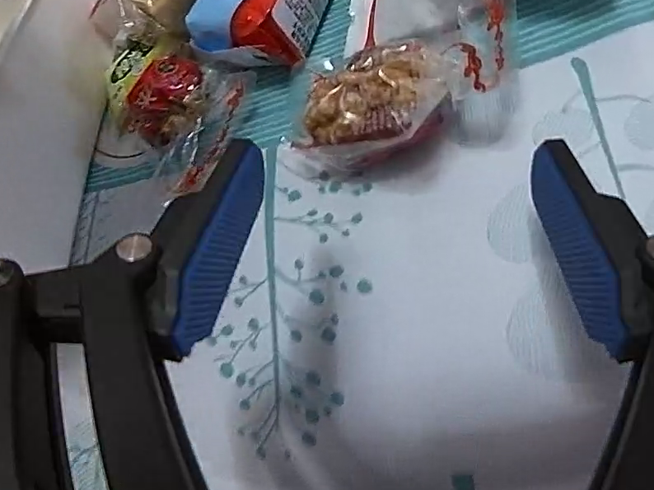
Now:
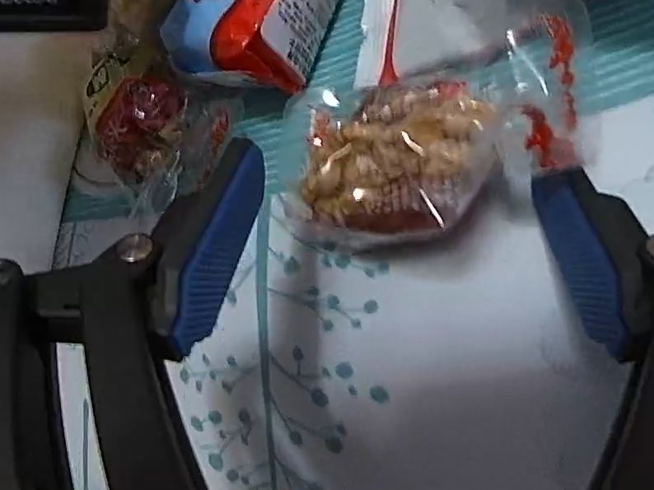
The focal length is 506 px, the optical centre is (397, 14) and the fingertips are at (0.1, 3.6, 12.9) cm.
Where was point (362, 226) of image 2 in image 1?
[351, 141]
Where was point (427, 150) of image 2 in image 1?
[397, 83]
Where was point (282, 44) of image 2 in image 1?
[288, 25]
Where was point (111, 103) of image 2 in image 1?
[139, 82]
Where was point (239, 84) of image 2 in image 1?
[250, 62]
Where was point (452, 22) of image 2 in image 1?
[418, 3]
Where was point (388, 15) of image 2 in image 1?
[370, 1]
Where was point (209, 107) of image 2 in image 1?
[226, 80]
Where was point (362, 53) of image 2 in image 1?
[350, 31]
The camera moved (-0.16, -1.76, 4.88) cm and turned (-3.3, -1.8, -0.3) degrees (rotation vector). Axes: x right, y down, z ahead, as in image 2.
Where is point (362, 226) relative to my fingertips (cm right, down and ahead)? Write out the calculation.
In image 1: (351, 141)
Lens distortion: noticeable, but triangulation still works here
Without the rotation = (351, 141) rotated by (3.3, 1.8, 0.3) degrees = (367, 110)
Parallax in y = 110 - 226 = -116 px
Pixels from centre = 110 - 14 = 96 px
Depth = (focal length * move down - pixels from centre * move ahead) / parallax = (506 * (-1.76) - 96 * 4.88) / (-116) = (-890.56 - 468.48) / (-116) = -1359.04 / (-116) = 11.7 cm
Right of the camera ~ -0.8 cm
Down from the camera ~ 5.2 cm
Offset = (right, down, depth) - fingertips = (-0.8, 5.2, 11.7) - (0.1, 3.6, 12.9) = (-0.9, 1.6, -1.2) cm
Between the fingers? maybe
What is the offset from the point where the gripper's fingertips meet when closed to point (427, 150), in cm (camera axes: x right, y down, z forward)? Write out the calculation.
In image 1: (397, 83)
Lens distortion: small
Without the rotation = (397, 83) rotated by (3.3, 1.8, 0.3) degrees = (413, 54)
Parallax in y = 54 - 150 = -96 px
Pixels from centre = 54 - 14 = 40 px
Depth = (focal length * move down - pixels from centre * move ahead) / parallax = (506 * (-1.76) - 40 * 4.88) / (-96) = (-890.56 - 195.2) / (-96) = -1085.76 / (-96) = 11.3 cm
Right of the camera = (x - centre x) * depth / focal length = (427 - 397) * 11.3 / 506 = 0.7 cm
Down from the camera = (y - centre y) * depth / focal length = (150 - 14) * 11.3 / 506 = 3.0 cm
Offset = (right, down, depth) - fingertips = (0.7, 3.0, 11.3) - (0.1, 3.6, 12.9) = (0.6, -0.6, -1.6) cm
Between the fingers? yes
